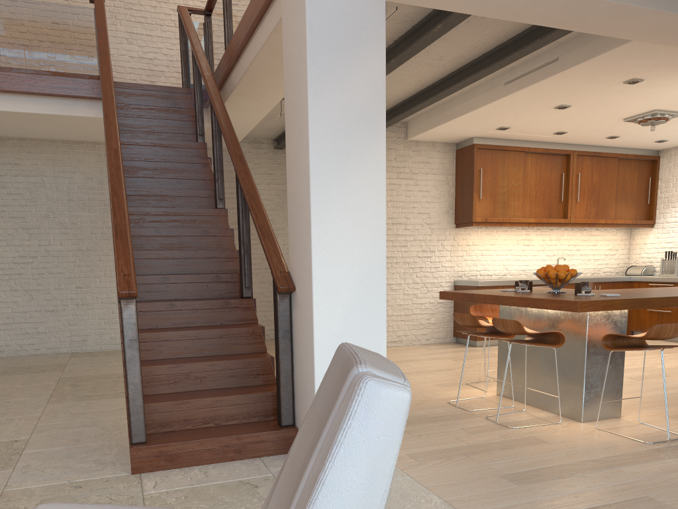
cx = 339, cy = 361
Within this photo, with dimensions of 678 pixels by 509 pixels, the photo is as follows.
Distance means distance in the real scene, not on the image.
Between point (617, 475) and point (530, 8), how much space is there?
2.91 m

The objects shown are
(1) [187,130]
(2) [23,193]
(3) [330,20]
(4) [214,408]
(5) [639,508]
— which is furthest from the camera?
(2) [23,193]

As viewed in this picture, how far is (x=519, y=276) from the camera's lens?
8.79m

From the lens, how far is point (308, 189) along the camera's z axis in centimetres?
309

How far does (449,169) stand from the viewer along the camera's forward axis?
810 cm

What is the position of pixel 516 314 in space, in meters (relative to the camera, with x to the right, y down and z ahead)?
(1.48, -0.40, 4.80)

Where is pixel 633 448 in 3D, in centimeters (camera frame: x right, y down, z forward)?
(185, 54, 362)

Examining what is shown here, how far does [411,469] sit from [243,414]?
115 cm

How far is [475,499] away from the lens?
9.46 ft

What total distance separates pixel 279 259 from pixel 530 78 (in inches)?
139

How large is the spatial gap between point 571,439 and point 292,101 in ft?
8.95

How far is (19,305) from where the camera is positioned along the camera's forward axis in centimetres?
782

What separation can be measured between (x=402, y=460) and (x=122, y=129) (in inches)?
183

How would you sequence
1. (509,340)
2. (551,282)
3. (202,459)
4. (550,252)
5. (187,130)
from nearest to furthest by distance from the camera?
(202,459), (509,340), (551,282), (187,130), (550,252)

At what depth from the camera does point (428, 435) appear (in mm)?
3960

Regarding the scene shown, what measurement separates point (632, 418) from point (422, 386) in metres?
1.88

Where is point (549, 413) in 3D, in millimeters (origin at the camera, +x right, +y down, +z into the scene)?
(1636, 397, 4492)

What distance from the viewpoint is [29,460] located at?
3585mm

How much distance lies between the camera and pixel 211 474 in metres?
3.29

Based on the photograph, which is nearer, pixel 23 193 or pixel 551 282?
pixel 551 282

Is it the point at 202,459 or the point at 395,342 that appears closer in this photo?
the point at 202,459

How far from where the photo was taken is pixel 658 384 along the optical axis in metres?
5.45

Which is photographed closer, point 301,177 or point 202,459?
point 301,177
